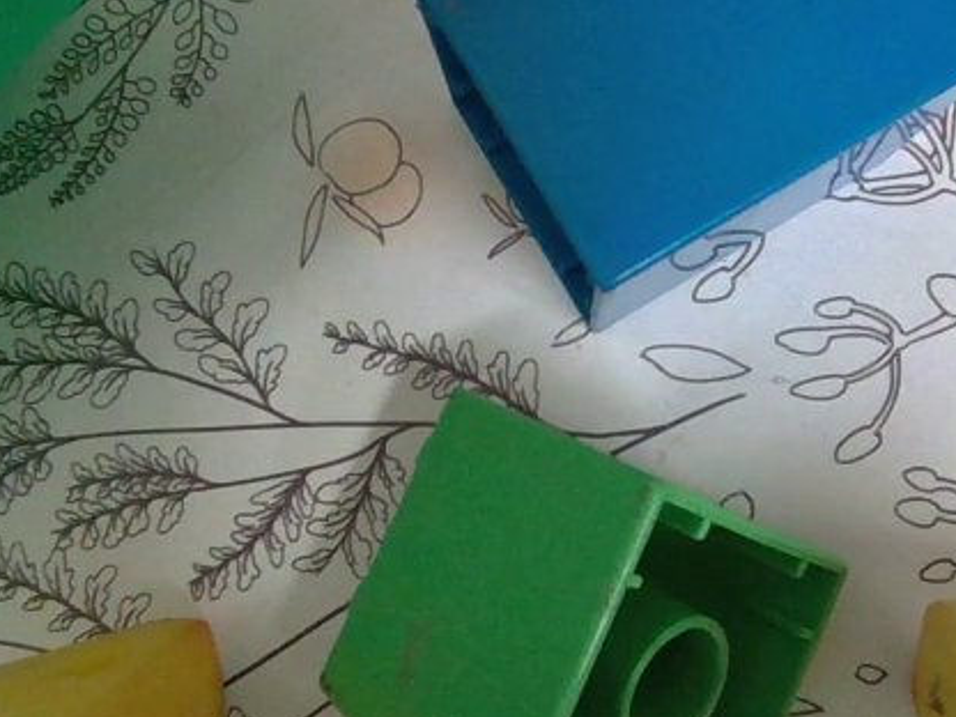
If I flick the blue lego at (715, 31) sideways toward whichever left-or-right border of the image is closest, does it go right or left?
Right.

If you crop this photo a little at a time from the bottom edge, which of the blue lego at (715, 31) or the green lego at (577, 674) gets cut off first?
The green lego.

